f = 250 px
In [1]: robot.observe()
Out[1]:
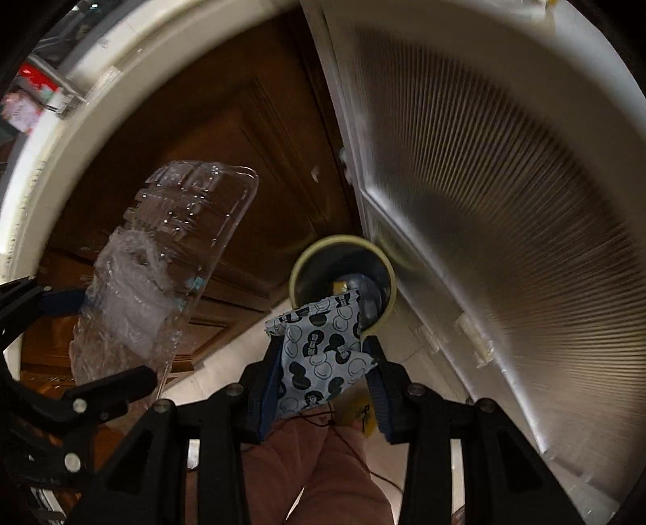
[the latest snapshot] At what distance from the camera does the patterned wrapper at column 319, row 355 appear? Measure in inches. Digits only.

4.0

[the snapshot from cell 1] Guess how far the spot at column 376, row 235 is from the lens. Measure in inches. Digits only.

18.8

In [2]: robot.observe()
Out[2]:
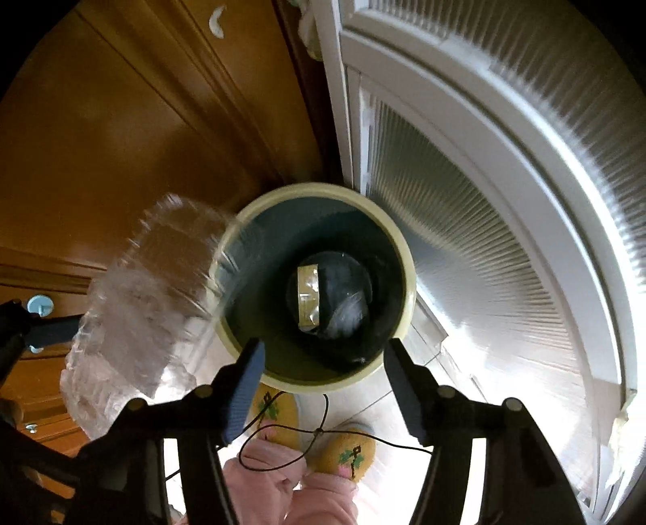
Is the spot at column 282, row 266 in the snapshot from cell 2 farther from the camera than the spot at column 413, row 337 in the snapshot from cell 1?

Nope.

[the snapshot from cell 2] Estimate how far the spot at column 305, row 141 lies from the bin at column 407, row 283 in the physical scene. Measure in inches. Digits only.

7.5

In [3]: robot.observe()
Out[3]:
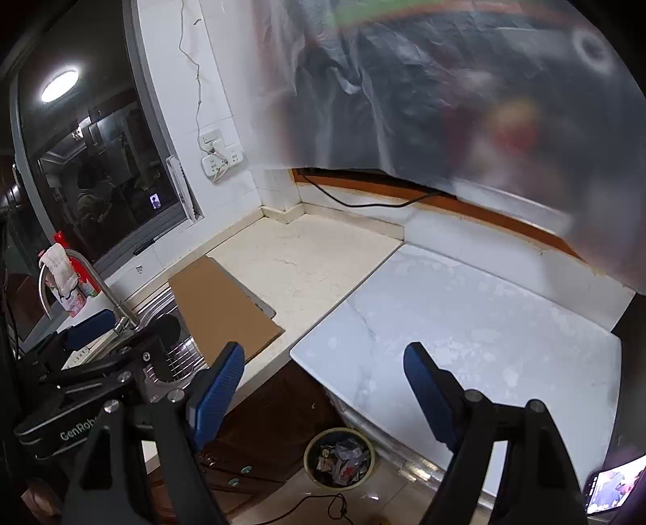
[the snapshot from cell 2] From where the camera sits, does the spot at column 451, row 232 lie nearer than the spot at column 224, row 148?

Yep.

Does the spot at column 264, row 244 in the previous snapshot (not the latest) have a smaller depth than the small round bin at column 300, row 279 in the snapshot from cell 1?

Yep.

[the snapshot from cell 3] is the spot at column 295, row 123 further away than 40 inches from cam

Nope.

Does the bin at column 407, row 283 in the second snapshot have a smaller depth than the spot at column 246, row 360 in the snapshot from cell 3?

Yep.

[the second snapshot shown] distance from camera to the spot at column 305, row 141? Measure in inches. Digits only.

9.6

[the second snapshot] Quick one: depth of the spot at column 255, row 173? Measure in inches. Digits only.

9.8

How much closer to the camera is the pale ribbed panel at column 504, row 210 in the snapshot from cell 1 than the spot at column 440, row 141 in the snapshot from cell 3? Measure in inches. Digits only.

8.2

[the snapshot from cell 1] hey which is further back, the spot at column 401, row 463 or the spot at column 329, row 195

spot at column 401, row 463

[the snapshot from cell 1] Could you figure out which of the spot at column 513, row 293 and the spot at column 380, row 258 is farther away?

spot at column 380, row 258

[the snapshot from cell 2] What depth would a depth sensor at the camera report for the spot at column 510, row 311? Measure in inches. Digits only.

5.5

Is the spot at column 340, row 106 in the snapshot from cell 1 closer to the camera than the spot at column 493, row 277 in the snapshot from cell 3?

Yep.

